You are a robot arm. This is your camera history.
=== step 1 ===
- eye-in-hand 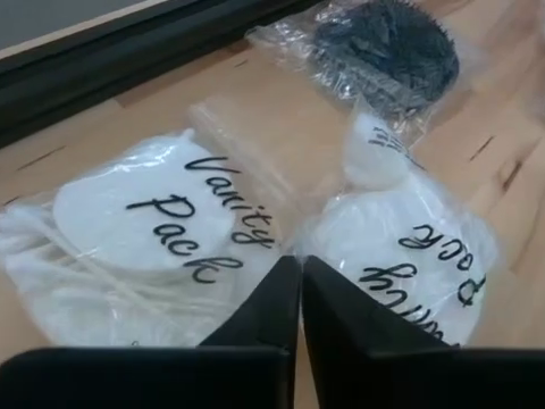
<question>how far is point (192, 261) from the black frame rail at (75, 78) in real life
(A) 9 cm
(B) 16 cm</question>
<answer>A</answer>
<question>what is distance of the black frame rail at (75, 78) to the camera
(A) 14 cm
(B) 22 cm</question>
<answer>A</answer>
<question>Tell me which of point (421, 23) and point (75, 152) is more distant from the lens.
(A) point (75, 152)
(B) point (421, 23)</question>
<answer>B</answer>
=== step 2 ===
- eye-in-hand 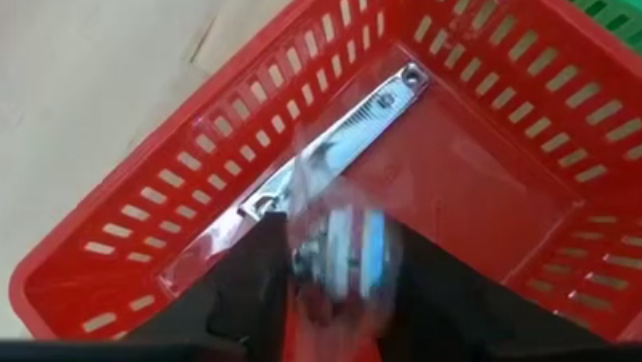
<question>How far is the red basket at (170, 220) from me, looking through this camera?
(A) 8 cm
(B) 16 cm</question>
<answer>B</answer>
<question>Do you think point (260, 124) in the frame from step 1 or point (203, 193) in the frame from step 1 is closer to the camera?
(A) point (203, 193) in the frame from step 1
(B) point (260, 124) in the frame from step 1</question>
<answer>A</answer>
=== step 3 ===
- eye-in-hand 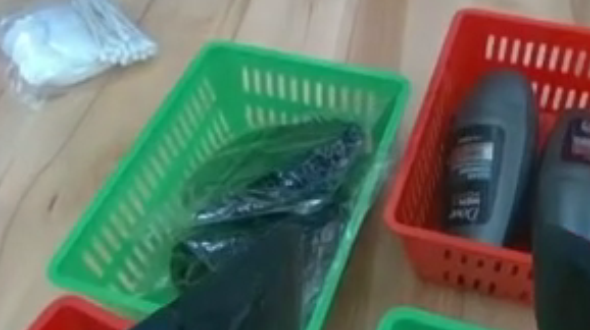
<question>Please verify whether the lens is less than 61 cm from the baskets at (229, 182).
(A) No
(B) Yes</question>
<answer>B</answer>
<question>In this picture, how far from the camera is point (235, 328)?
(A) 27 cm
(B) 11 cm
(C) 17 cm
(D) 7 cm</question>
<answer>D</answer>
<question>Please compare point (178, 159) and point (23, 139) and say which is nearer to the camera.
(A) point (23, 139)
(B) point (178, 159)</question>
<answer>B</answer>
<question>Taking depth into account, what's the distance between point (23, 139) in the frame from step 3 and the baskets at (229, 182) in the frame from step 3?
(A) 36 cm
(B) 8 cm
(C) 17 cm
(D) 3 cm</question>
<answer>C</answer>
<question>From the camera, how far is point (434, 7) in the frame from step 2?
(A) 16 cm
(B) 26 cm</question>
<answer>A</answer>
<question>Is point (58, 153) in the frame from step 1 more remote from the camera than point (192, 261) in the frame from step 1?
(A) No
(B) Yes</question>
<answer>B</answer>
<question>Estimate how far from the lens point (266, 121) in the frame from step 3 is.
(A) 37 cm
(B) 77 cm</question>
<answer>A</answer>
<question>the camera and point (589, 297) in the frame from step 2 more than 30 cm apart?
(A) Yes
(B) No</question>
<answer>B</answer>
